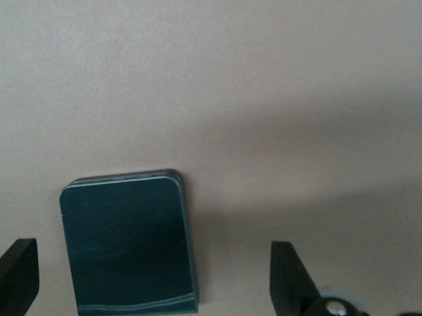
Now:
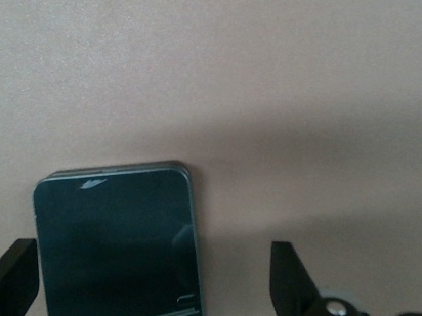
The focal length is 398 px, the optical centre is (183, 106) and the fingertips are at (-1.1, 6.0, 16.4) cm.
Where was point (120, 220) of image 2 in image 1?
[127, 219]
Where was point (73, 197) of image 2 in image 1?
[90, 200]
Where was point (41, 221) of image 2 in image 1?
[66, 218]
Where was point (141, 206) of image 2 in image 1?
[143, 207]
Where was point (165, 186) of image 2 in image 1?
[161, 191]
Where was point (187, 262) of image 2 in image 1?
[181, 256]
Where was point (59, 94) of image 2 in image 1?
[78, 116]
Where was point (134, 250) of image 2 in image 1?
[139, 243]
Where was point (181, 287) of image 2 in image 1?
[178, 277]
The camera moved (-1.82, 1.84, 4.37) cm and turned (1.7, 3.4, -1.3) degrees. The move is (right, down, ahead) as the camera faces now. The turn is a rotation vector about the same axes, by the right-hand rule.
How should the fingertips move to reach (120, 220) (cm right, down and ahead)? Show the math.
Same point in image 1: (127, 219)
Lens distortion: small
Corrected for the turn = (127, 219) rotated by (-1.7, -3.4, 1.3) degrees = (99, 232)
Parallax in x = 99 − 120 = -21 px
Pixels from centre = 99 − 183 = -84 px
Depth = (focal length × move right − pixels from centre × move ahead) ÷ parallax = (398 × (-1.82) − (-84) × 4.37) ÷ (-21) = (-724.36 − (-367.08)) ÷ (-21) = -357.28 ÷ (-21) = 17.0 cm
Right of the camera = (x − centre x) × depth ÷ focal length = (120 − 183) × 17.0 ÷ 398 = -2.7 cm
Down from the camera = (y − centre y) × depth ÷ focal length = (220 − 106) × 17.0 ÷ 398 = 4.9 cm
From the fingertips = (right, down, depth) − fingertips = (-2.7, 4.9, 17.0) − (-1.1, 6.0, 16.4) = (-1.6, -1.1, 0.6) cm
Would the fingertips close on that exact spot? maybe
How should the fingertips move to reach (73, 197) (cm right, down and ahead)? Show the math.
Same point in image 1: (90, 200)
Lens distortion: small
Corrected for the turn = (90, 200) rotated by (-1.7, -3.4, 1.3) degrees = (62, 212)
Parallax in y = 212 − 197 = 15 px
Pixels from centre = 212 − 106 = 106 px
Depth = (focal length × move down − pixels from centre × move ahead) ÷ parallax = (398 × 1.84 − 106 × 4.37) ÷ 15 = (732.32 − 463.22) ÷ 15 = 269.1 ÷ 15 = 17.9 cm
Right of the camera = (x − centre x) × depth ÷ focal length = (73 − 183) × 17.9 ÷ 398 = -4.9 cm
Down from the camera = (y − centre y) × depth ÷ focal length = (197 − 106) × 17.9 ÷ 398 = 4.1 cm
From the fingertips = (right, down, depth) − fingertips = (-4.9, 4.1, 17.9) − (-1.1, 6.0, 16.4) = (-3.8, -1.9, 1.5) cm
Would the fingertips close on that exact spot? no
